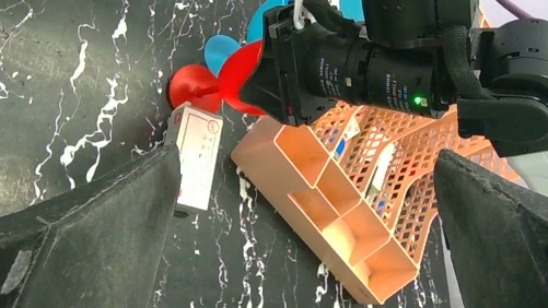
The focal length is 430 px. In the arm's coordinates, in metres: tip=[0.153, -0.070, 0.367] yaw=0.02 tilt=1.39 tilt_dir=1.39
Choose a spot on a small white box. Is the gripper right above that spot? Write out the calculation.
Small white box: pixel (193, 128)
Where the gripper would land: (12, 240)
Gap right in the picture ≈ 0.140 m
Gap up in the picture ≈ 0.136 m
Picture right, in the arm's axes = (cos(yaw), sin(yaw)) = (cos(0.02), sin(0.02)) = (1.000, 0.020)
Picture up, in the arm's axes = (-sin(yaw), cos(yaw)) = (-0.020, 1.000)
Move = gap right · picture right + gap up · picture up = 0.140 · (1.000, 0.020) + 0.136 · (-0.020, 1.000) = (0.137, 0.139) m
Goal = tip + move = (0.153, -0.070) + (0.137, 0.139) = (0.290, 0.069) m
Distance to move = √(0.137² + 0.139²) = 0.195 m
Lined up (within 0.02 m)? 0.195 ≥ 0.02, so no
